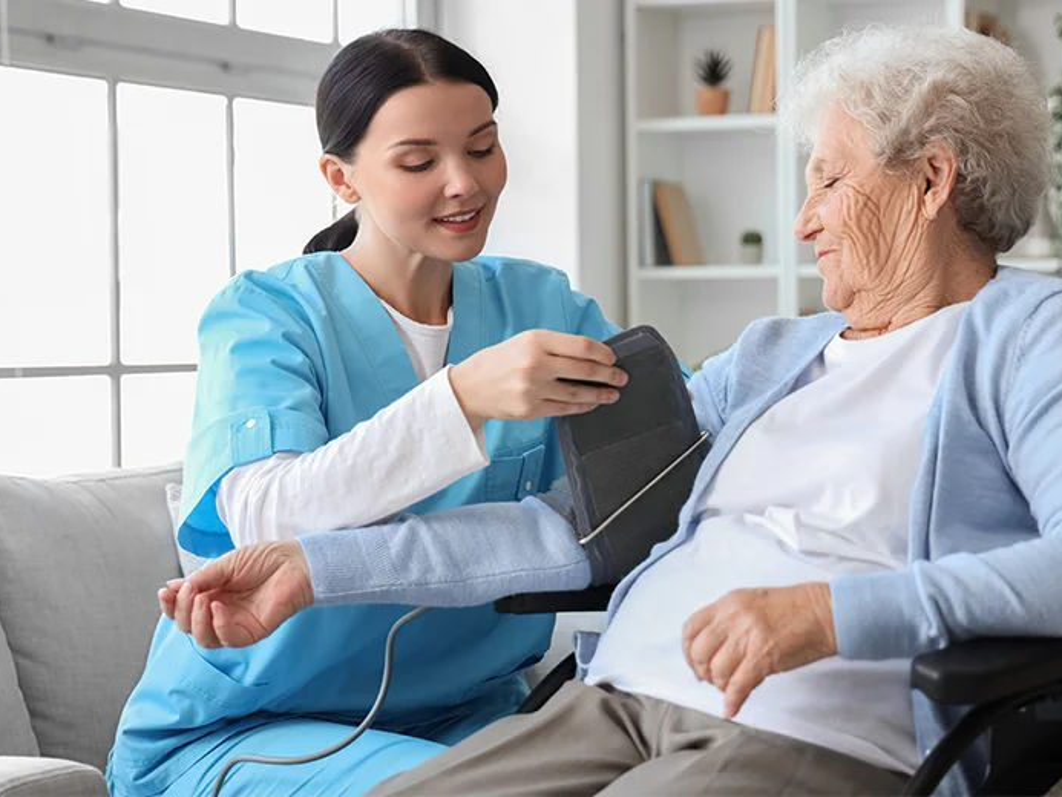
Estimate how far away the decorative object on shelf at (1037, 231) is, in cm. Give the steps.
Endpoints: (1048, 202), (1010, 258)
Physical span ≈ 16.2 cm
Apparent span = √((1048 - 1010)² + (258 - 202)²) = 68 px
Focal length ≈ 1610 px
Distance = focal length · physical span / apparent span = 1610 · 16.2 / 68 = 383.6 cm
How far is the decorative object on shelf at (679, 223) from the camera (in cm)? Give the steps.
Endpoints: (664, 181), (690, 266)
Physical span ≈ 23.5 cm
Apparent span = √((690 - 664)² + (266 - 181)²) = 89 px
Distance = focal length · physical span / apparent span = 1610 · 23.5 / 89 = 425.1 cm
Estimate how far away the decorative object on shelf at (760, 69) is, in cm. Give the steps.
Endpoints: (768, 24), (761, 114)
Physical span ≈ 23.1 cm
Apparent span = √((768 - 761)² + (114 - 24)²) = 90 px
Distance = focal length · physical span / apparent span = 1610 · 23.1 / 90 = 413.2 cm
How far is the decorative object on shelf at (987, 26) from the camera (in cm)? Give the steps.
Endpoints: (965, 17), (1009, 35)
Physical span ≈ 11.6 cm
Apparent span = √((1009 - 965)² + (35 - 17)²) = 48 px
Distance = focal length · physical span / apparent span = 1610 · 11.6 / 48 = 389.1 cm
